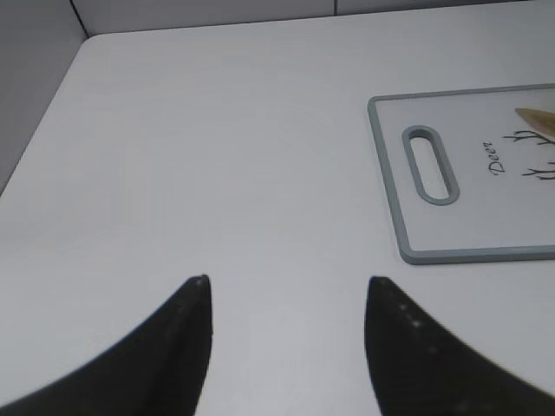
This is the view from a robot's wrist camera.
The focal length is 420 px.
### Euclidean distance, fingertips → the grey-rimmed cutting board @ (388, 185), in metres?
0.328

